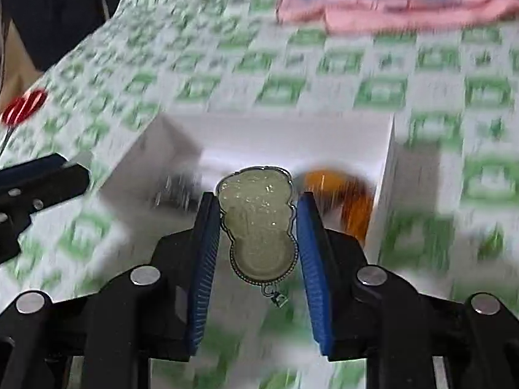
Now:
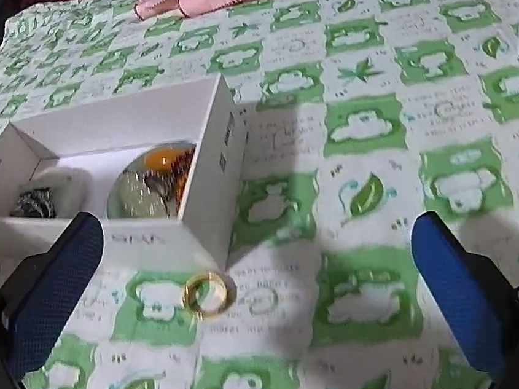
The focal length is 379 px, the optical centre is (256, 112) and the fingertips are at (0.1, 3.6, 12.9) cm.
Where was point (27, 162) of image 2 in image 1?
[167, 152]
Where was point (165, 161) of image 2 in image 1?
[324, 181]
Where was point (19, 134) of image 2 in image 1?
[167, 126]
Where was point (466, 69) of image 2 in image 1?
out of view
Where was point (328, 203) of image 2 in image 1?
[461, 244]
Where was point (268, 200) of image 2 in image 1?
[412, 232]
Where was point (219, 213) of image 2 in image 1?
[377, 238]
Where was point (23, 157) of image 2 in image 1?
[165, 146]
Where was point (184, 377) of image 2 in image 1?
[325, 372]
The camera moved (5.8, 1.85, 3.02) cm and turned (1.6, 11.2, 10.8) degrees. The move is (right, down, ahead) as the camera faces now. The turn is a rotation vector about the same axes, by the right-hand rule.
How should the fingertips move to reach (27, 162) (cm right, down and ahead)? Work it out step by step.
In image 1: (167, 152)
Lens distortion: too large to triangulate
Depth by eye: about 26.2 cm
Right of the camera: about -18.3 cm
Down from the camera: about 4.0 cm
Offset = (right, down, depth) - fingertips = (-18.3, 4.0, 26.2) - (0.1, 3.6, 12.9) = (-18.4, 0.4, 13.3) cm
Would closing now pinch that exact spot? no
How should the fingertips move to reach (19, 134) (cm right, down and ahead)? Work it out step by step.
In image 1: (167, 126)
Lens distortion: too large to triangulate
Depth by eye: about 25.7 cm
Right of the camera: about -18.7 cm
Down from the camera: about 1.7 cm
Offset = (right, down, depth) - fingertips = (-18.7, 1.7, 25.7) - (0.1, 3.6, 12.9) = (-18.8, -1.9, 12.8) cm
Would closing now pinch that exact spot? no
